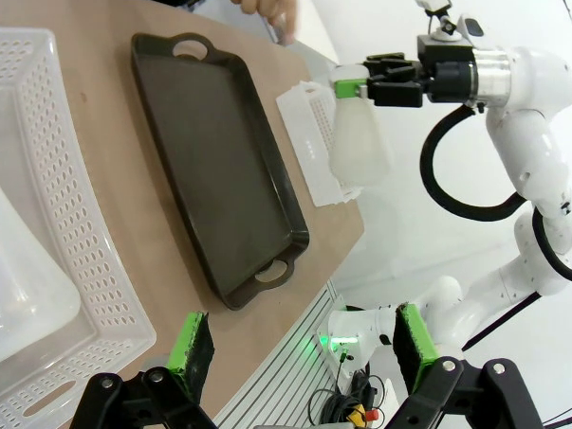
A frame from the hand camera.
The depth gap between pixel (50, 357) and the farther pixel (137, 94) is 0.166 metres.
The depth gap between pixel (145, 411) and the farther pixel (218, 69) is 0.484 metres.
The depth gap between pixel (62, 182) and the farther pixel (288, 394) is 0.521 metres.
The straight-line distance between pixel (288, 394) and pixel (218, 69) is 0.743 metres.
Pixel (62, 182) and pixel (50, 357) are 0.153 metres apart.
A string stretched from pixel (137, 94) to pixel (358, 218) would measure 0.789 metres.
Pixel (358, 218) is at a depth of 1.046 metres.
